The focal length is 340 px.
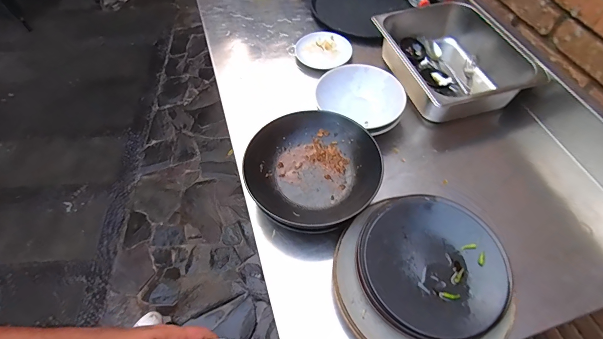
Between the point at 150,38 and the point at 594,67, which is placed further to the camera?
the point at 150,38

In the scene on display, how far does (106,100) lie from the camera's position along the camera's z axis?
2062 millimetres

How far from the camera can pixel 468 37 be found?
84.1 centimetres

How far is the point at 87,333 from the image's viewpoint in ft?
1.249

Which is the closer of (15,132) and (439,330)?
(439,330)

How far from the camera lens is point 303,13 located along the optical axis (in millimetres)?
955

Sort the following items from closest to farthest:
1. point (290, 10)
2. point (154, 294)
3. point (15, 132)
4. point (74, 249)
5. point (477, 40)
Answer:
point (477, 40), point (290, 10), point (154, 294), point (74, 249), point (15, 132)

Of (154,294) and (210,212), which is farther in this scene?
(210,212)

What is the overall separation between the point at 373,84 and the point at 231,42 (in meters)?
0.425

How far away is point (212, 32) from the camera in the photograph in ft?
3.020

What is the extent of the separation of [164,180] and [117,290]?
0.521 meters

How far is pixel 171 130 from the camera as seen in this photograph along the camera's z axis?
1787mm

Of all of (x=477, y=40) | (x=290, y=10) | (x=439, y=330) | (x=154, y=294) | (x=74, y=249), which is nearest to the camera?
(x=439, y=330)

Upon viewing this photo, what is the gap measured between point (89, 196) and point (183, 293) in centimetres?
70.0

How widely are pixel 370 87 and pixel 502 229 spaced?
367 millimetres

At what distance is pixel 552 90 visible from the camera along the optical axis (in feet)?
2.428

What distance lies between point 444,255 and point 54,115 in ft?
7.696

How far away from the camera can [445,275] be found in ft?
1.651

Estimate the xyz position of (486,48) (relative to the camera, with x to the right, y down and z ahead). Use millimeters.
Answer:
(458, -300, 829)

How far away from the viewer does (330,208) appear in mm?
561

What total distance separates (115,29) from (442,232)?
2.364m

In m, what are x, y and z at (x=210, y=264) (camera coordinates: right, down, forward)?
(-0.384, 0.398, 1.413)

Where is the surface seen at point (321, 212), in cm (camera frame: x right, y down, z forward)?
(3.4, 7.2, 56.1)
